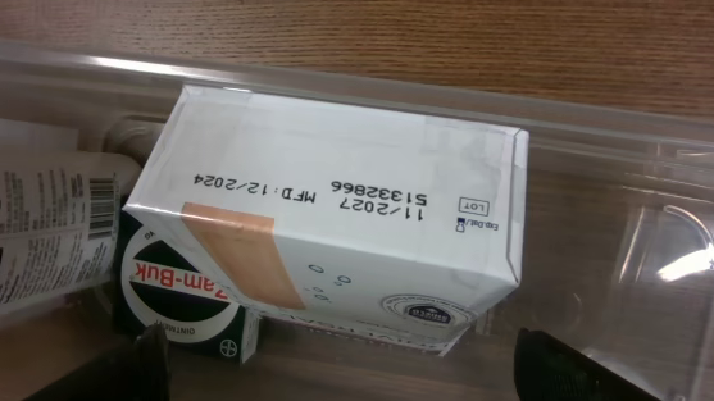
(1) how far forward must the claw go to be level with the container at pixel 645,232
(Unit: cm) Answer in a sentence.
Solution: Along the tool axis, the container at pixel 645,232 sits beyond the tool tip by 8.0 centimeters.
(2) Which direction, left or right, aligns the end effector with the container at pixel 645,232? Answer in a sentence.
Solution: Relative to the end effector, the container at pixel 645,232 falls on the right.
